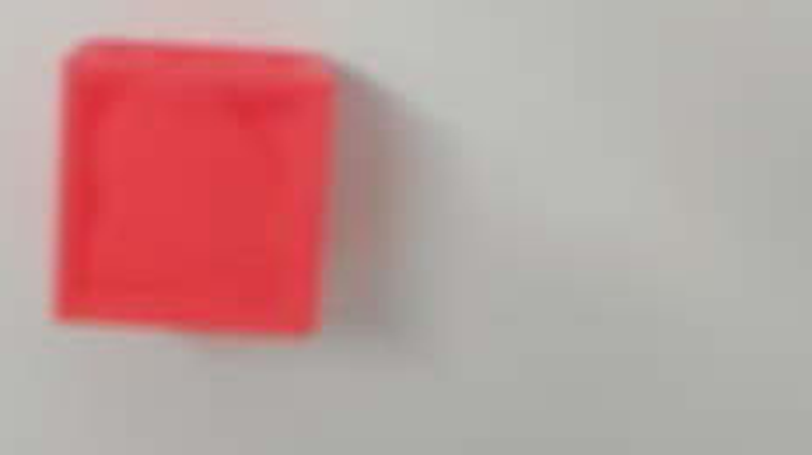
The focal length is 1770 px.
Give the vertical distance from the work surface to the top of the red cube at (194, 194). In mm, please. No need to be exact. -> 53 mm
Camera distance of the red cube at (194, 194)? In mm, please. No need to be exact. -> 358 mm
